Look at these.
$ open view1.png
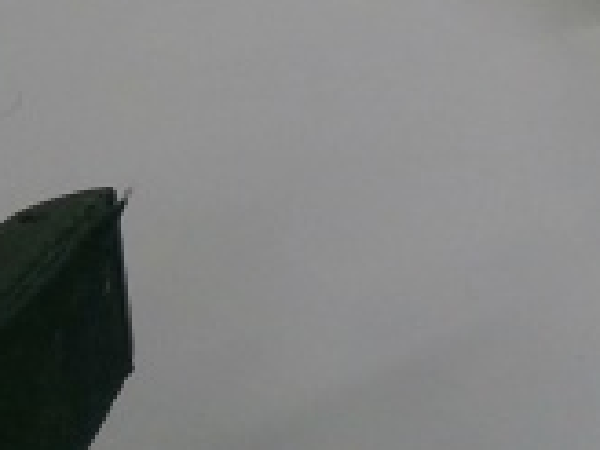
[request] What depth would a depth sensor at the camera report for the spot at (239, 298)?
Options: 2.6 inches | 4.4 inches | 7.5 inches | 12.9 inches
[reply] 7.5 inches
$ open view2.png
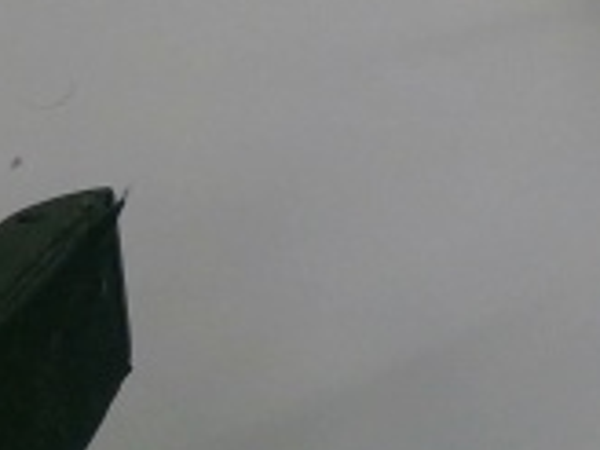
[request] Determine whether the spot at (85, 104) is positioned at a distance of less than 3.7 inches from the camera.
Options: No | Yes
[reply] No
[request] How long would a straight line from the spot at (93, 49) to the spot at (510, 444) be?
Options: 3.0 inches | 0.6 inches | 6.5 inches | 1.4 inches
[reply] 6.5 inches
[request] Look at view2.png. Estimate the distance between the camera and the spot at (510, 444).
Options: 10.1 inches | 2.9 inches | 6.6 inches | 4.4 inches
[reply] 6.6 inches
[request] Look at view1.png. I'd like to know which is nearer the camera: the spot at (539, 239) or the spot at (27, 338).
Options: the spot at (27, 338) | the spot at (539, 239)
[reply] the spot at (27, 338)
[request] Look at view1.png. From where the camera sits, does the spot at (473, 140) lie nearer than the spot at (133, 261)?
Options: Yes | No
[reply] No
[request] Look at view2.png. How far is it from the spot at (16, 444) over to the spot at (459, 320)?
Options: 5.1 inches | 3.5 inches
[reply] 5.1 inches
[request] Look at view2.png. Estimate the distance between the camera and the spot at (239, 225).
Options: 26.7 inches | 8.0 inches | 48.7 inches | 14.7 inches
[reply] 8.0 inches
